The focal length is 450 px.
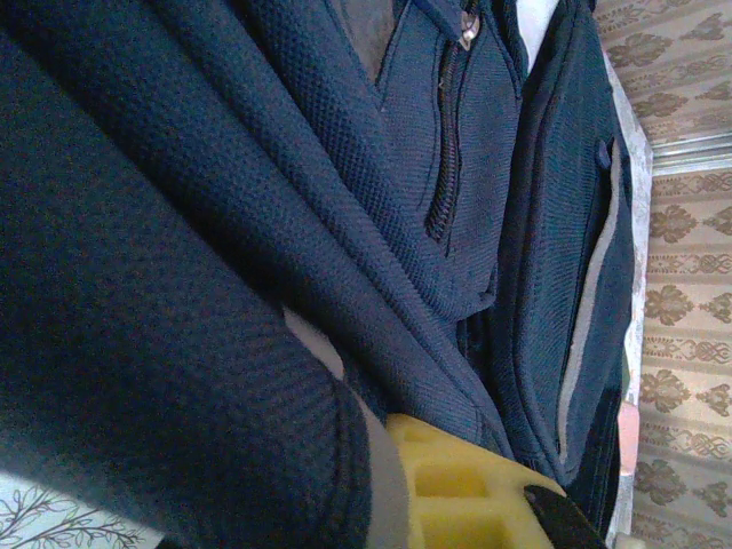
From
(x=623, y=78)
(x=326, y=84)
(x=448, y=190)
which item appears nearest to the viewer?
(x=326, y=84)

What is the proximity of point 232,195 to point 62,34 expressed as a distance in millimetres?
36

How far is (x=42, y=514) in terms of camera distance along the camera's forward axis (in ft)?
0.414

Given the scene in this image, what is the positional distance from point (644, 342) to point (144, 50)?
855mm

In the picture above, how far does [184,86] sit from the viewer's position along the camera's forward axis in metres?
0.084

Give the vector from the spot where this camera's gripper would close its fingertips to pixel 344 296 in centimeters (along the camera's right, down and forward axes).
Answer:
(-0.8, -2.9, 1.4)

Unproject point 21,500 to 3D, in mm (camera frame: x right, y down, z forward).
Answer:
(-97, 62, 122)

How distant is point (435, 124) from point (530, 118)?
8.2 cm

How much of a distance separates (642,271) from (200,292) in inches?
30.09

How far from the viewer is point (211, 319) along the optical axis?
6.4cm

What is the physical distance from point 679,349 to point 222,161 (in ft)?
2.728

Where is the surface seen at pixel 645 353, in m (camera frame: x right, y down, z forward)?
(0.465, 0.133, 0.744)

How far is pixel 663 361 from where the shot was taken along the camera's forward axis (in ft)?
2.372

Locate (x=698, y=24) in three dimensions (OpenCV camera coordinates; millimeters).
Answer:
(376, -287, 506)

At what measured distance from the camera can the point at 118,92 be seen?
75 mm

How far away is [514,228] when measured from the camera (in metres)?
0.220

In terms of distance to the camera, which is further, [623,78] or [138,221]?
[623,78]

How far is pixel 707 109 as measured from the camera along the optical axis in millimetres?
654

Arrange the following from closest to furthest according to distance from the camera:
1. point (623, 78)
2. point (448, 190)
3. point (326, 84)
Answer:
point (326, 84)
point (448, 190)
point (623, 78)

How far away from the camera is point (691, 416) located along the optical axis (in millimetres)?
680

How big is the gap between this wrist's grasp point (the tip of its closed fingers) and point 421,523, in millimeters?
37

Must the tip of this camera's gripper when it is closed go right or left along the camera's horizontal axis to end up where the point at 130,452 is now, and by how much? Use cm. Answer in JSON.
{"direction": "left", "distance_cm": 3.1}

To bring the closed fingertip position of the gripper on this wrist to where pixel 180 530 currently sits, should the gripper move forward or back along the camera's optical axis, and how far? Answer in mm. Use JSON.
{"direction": "back", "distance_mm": 40}

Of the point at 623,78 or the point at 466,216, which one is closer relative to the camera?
the point at 466,216

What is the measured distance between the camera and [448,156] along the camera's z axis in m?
0.191

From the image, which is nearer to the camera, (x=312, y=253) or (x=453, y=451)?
(x=453, y=451)

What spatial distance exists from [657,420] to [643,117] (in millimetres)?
484
